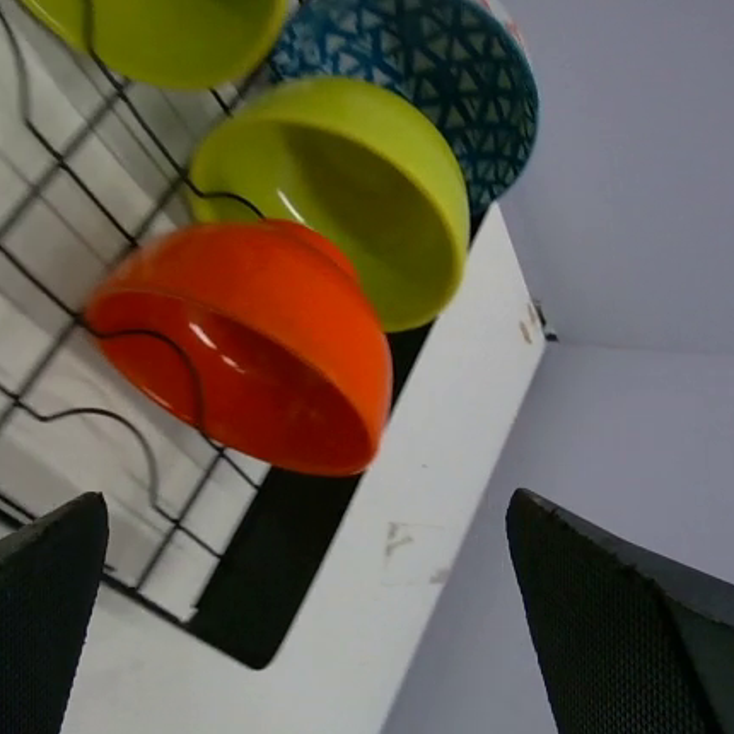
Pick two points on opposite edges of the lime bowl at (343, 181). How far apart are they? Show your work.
Physical size: about 9.3 cm
Edge pixels: (226, 117), (465, 255)
Size in pixels = sqrt((465 - 226)^2 + (255 - 117)^2) = 276 px
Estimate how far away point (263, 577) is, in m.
0.279
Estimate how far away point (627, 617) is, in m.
0.091
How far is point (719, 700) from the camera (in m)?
0.071
